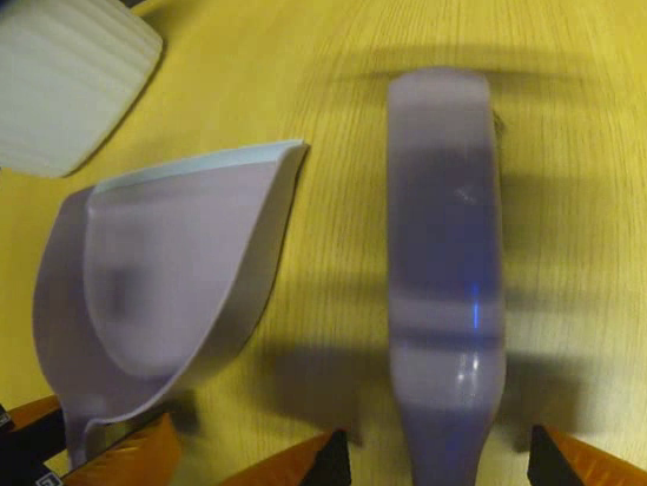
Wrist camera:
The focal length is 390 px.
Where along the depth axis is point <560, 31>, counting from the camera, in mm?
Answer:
153 millimeters.
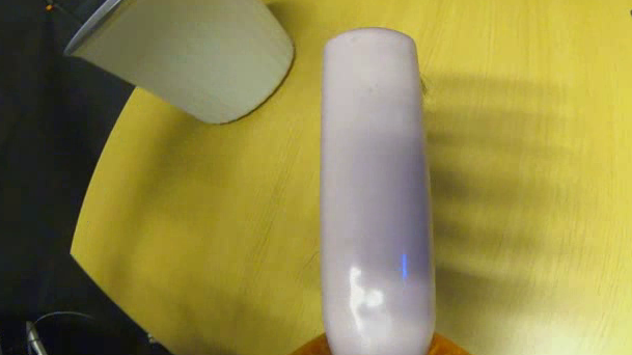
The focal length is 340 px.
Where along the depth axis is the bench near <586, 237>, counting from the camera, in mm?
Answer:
181 millimeters.
